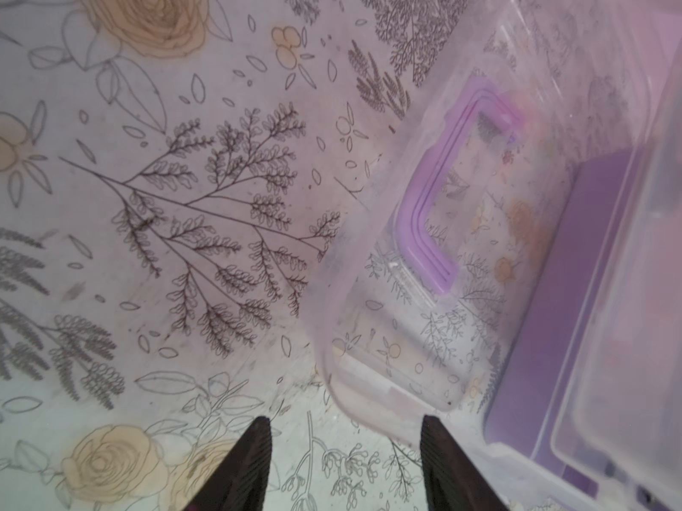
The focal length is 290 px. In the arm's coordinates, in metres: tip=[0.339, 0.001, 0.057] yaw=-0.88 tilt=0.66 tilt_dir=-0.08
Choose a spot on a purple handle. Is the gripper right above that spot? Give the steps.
Purple handle: at (480, 100)
Going straight down, the gripper lands at: (294, 381)
Gap right in the picture ≈ 0.127 m
Gap up in the picture ≈ 0.156 m
Picture right, in the arm's axes = (cos(yaw), sin(yaw)) = (cos(-0.88), sin(-0.88)) = (0.637, -0.771)
Picture up, in the arm's axes = (-sin(yaw), cos(yaw)) = (0.771, 0.637)
Move = gap right × picture right + gap up × picture up = 0.127 × (0.637, -0.771) + 0.156 × (0.771, 0.637) = (0.201, 0.001) m
New position = tip + move = (0.339, 0.001) + (0.201, 0.001) = (0.540, 0.002) m
Distance to move = √(0.201² + 0.001²) = 0.201 m
Lined up (within 0.02 m)? 0.201 ≥ 0.02, so no
